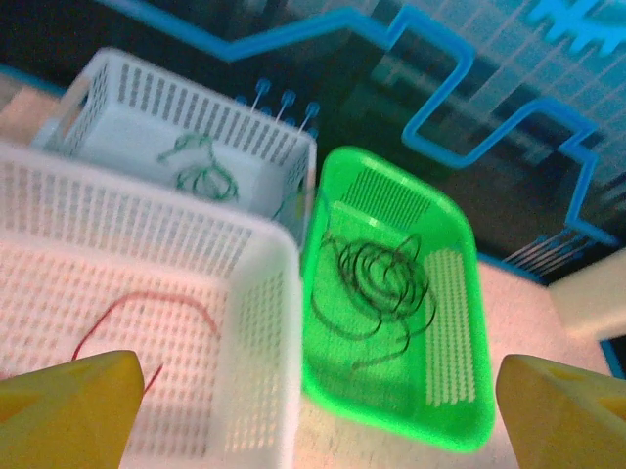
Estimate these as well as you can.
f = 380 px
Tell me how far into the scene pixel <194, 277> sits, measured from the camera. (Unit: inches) That's 17.4 inches.
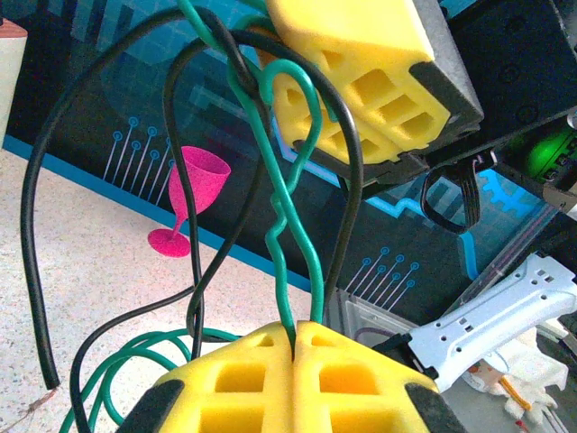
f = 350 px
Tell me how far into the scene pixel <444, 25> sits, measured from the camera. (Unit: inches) That's 3.9 inches.
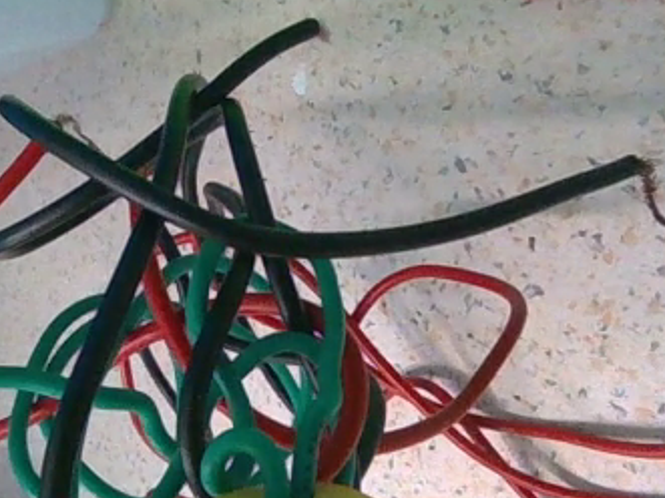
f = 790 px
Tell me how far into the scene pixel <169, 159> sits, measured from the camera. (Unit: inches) That's 4.3 inches.
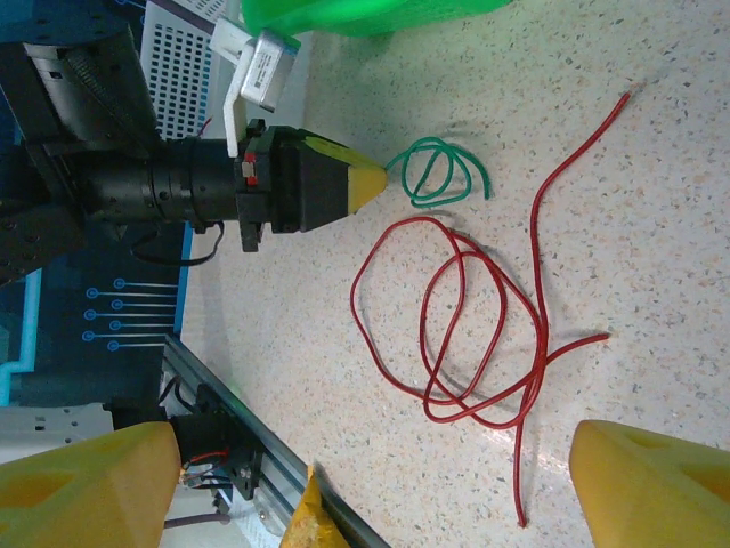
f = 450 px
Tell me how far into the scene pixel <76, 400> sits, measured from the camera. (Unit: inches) That's 29.2 inches.
